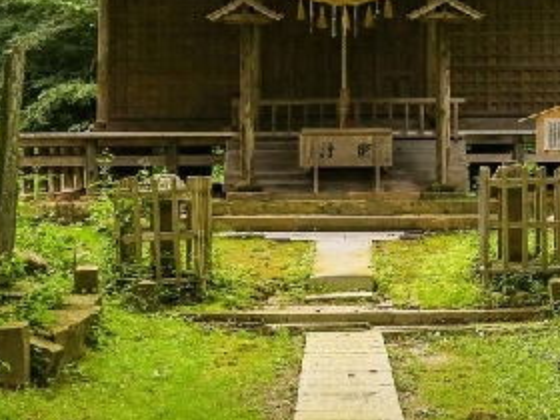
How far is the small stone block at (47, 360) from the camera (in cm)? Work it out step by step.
Edges: (40, 336), (40, 385)
Real size ≈ 31.1 cm
Apparent size = 385 − 336 = 49 px
Focal length ≈ 1150 px
Depth = focal length × real size / apparent size = 1150 × 31.1 / 49 = 729.9 cm
